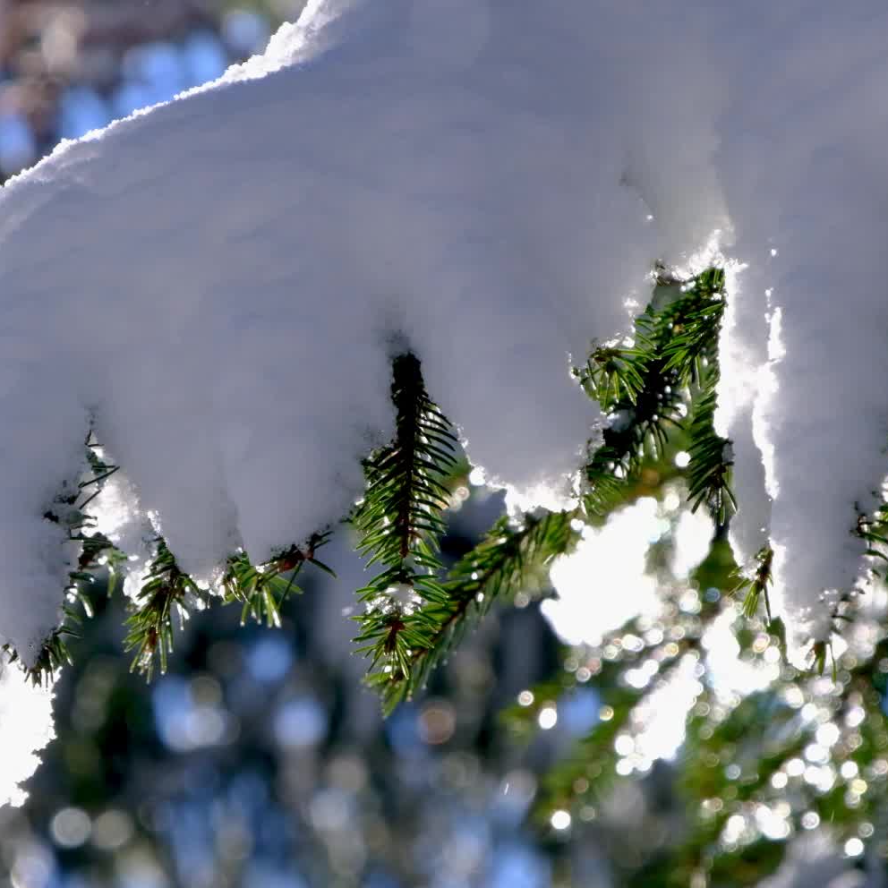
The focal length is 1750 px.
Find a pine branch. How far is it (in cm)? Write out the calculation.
Location: (403, 533)
Endpoints: (389, 709), (417, 362)
Span in the image = √((417 - 389)² + (709 - 362)²) = 348 px
Actual span ≈ 13.0 cm
Distance from the camera = focal length × actual span / span in the image = 1750 × 13.0 / 348 = 65.4 cm
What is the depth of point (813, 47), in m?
0.66
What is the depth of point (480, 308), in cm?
61.4
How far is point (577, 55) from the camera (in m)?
0.69
